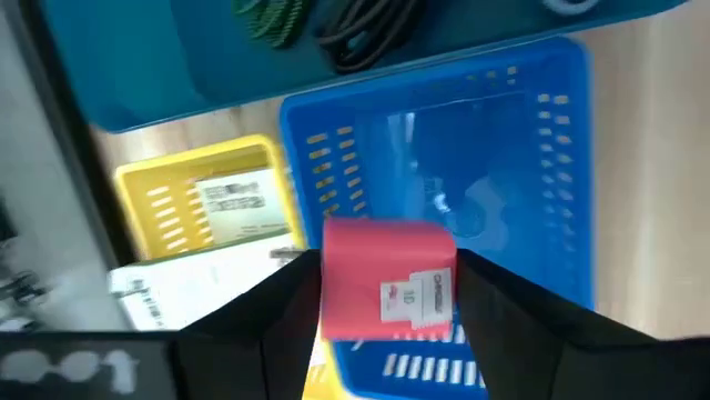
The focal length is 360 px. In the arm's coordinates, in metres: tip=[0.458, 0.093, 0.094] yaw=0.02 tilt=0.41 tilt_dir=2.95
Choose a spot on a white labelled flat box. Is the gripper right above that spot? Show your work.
White labelled flat box: pixel (234, 206)
Going straight down, the gripper lands at: (390, 266)
Gap right in the picture ~ -0.128 m
Gap up in the picture ~ -0.013 m (as if seen from straight overhead; perspective puts the point's pixel above the landing spot)
Picture right, in the arm's axes = (cos(yaw), sin(yaw)) = (cos(0.02), sin(0.02)) = (1.000, 0.020)
Picture up, in the arm's axes = (-sin(yaw), cos(yaw)) = (-0.020, 1.000)
Move = gap right * picture right + gap up * picture up = -0.128 * (1.000, 0.020) + (-0.013) * (-0.020, 1.000) = (-0.128, -0.016) m
New position = tip + move = (0.458, 0.093) + (-0.128, -0.016) = (0.330, 0.077) m
Distance to move = sqrt((-0.128)**2 + (-0.016)**2) = 0.129 m
Lined up (within 0.02 m)? 0.129 >= 0.02, so no
